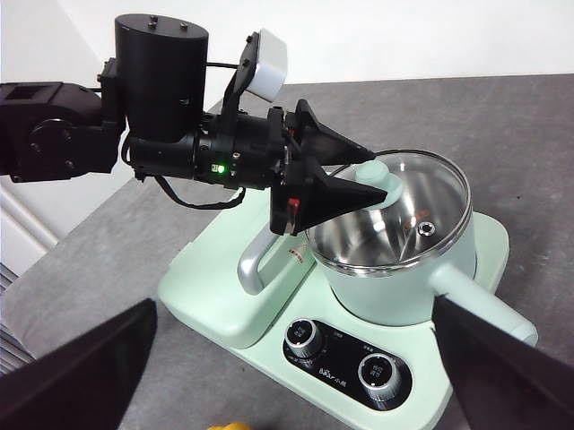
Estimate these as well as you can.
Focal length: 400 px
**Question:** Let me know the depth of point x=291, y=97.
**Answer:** 957 mm

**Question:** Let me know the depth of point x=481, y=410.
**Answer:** 96 mm

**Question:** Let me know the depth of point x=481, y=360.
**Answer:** 94 mm

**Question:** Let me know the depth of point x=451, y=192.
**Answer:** 369 mm

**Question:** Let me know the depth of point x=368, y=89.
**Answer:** 849 mm

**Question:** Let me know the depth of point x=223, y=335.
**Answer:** 424 mm

